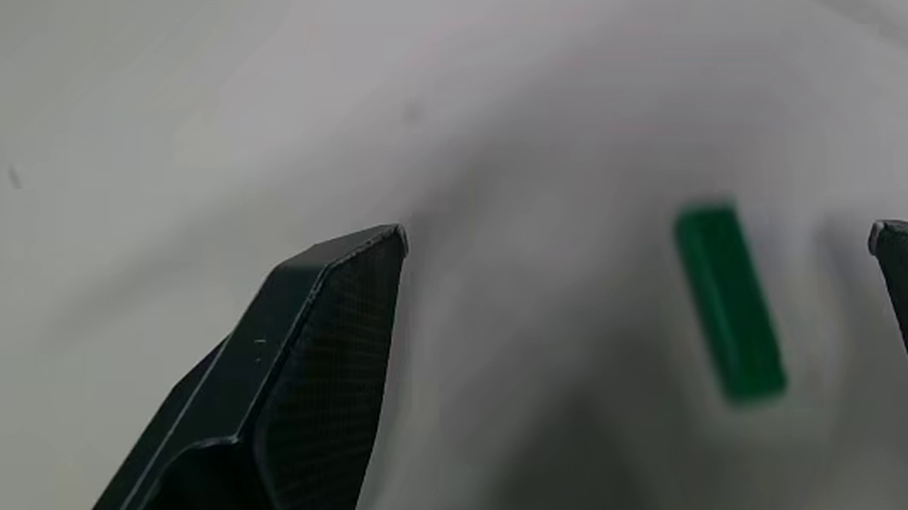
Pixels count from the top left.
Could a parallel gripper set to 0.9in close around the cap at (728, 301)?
yes
